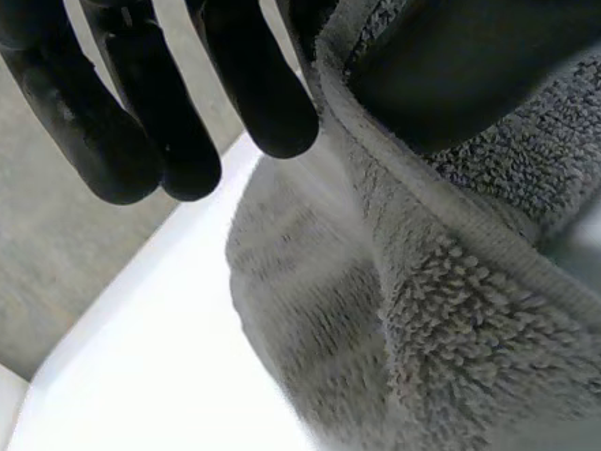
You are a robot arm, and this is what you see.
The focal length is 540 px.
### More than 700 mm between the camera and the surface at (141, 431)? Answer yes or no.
no

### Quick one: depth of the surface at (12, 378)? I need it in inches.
24.4

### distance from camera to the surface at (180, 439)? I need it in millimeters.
271

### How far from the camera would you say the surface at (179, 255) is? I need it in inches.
19.8

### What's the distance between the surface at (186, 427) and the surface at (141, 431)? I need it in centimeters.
5.5

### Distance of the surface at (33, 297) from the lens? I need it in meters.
0.639

